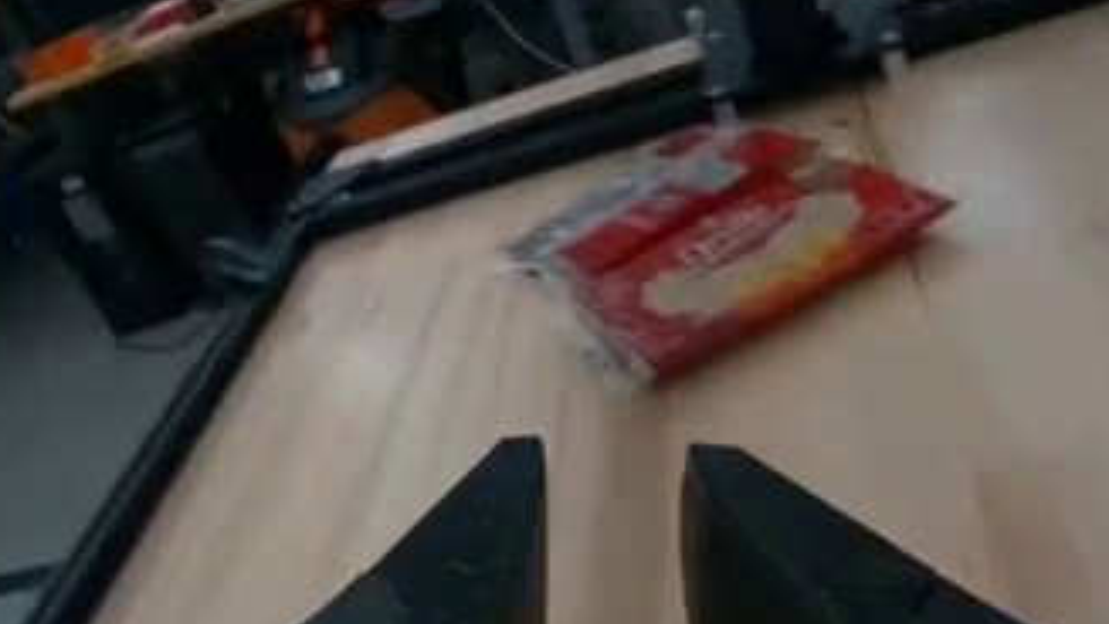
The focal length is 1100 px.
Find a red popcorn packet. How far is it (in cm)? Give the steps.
Position in the image: (835, 215)
Edges: (590, 347), (901, 181)
Size in pixels = sqrt((901 - 590)^2 + (347 - 181)^2) = 353 px
True size ≈ 16.9 cm
Depth = focal length * true size / size in pixels = 1100 * 16.9 / 353 = 52.7 cm
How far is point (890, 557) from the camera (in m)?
0.078
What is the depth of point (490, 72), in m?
3.104
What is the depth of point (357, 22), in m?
2.918
